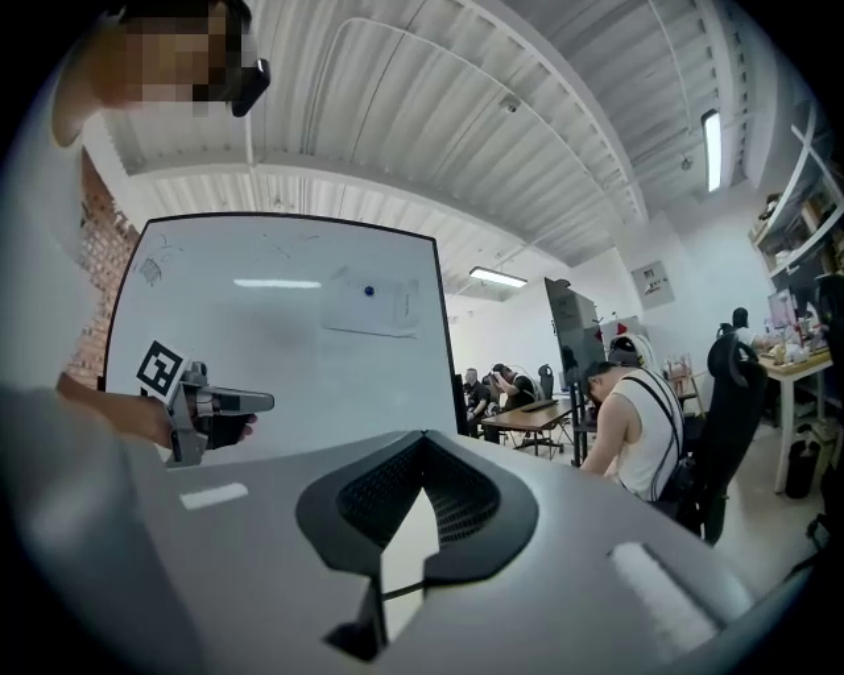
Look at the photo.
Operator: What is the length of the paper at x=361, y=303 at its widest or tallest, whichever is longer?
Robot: 0.304 m
